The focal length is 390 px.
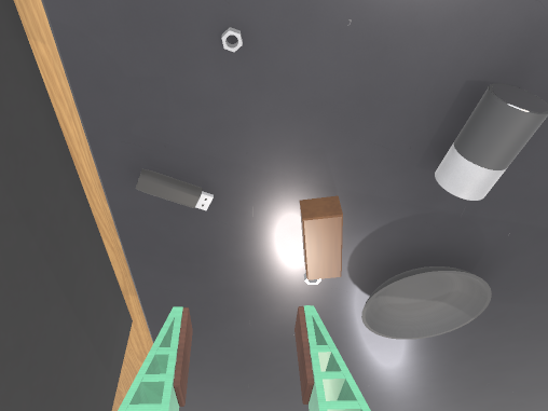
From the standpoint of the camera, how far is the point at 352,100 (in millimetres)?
232

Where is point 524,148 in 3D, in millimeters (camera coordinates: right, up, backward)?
(162, 37, -264)

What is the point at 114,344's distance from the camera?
52.40 inches

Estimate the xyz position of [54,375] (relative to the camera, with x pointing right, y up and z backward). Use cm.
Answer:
(-52.5, -40.7, -89.7)

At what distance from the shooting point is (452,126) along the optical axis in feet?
0.82

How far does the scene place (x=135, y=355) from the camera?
1747mm

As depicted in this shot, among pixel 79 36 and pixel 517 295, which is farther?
pixel 517 295

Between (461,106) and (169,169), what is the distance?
0.18 meters

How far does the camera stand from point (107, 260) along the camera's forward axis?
1.26 m

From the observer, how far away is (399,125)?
9.69 inches

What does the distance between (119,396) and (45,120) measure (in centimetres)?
174.1

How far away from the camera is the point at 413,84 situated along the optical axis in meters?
0.23

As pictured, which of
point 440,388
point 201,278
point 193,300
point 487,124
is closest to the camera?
point 487,124

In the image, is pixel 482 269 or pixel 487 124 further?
pixel 482 269

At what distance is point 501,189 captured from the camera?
0.29 metres

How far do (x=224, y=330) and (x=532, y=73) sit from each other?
33.3cm

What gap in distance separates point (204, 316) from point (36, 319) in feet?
2.09
